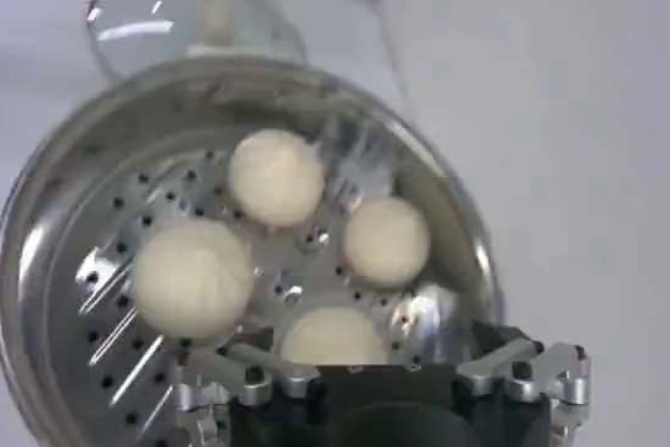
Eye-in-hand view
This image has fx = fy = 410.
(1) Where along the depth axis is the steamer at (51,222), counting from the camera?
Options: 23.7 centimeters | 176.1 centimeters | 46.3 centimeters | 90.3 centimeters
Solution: 23.7 centimeters
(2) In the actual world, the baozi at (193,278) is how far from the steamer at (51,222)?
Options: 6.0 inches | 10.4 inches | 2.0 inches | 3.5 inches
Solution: 3.5 inches
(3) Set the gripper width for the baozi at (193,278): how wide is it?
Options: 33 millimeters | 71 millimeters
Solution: 71 millimeters
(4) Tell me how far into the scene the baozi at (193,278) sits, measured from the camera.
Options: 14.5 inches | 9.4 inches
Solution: 9.4 inches
